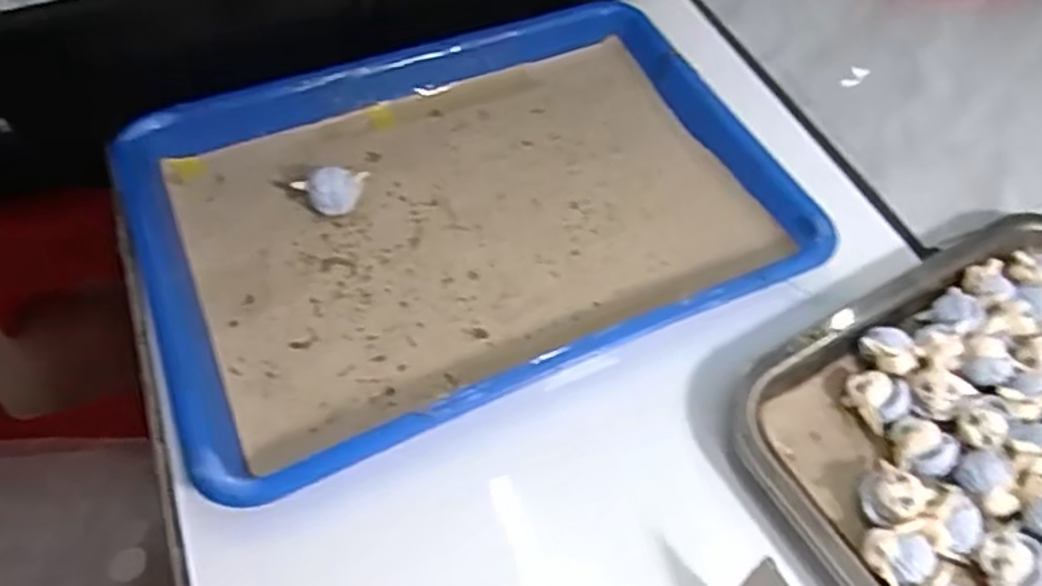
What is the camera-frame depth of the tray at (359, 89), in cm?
45.4
